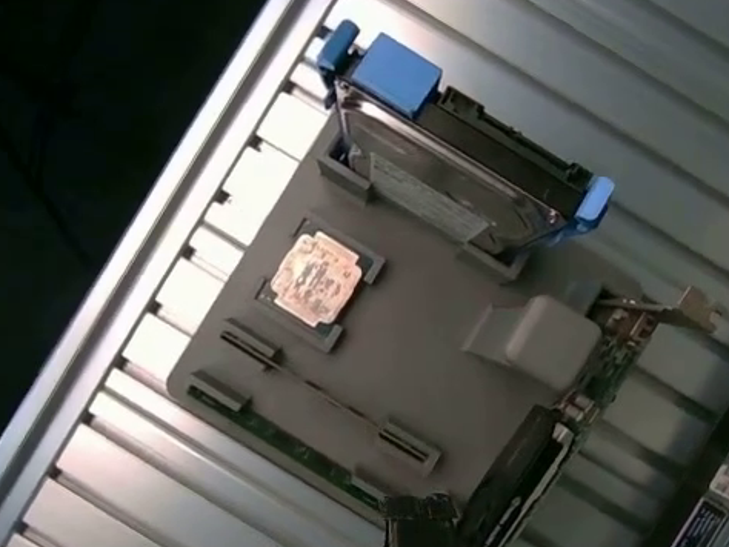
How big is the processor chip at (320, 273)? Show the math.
True size ≈ 4.9 cm
Opposite edges: (294, 315), (339, 243)
Apparent size = √((339 − 294)² + (315 − 243)²) = 85 px
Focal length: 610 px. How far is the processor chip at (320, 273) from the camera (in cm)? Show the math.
Depth = focal length × true size ÷ apparent size = 610 × 4.9 ÷ 85 = 35.2 cm
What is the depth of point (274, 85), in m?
0.37
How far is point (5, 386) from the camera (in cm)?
119.3
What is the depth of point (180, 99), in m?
1.17
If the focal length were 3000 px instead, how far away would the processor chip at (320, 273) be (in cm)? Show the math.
Depth = focal length × true size ÷ apparent size = 3000 × 4.9 ÷ 85 = 172.9 cm
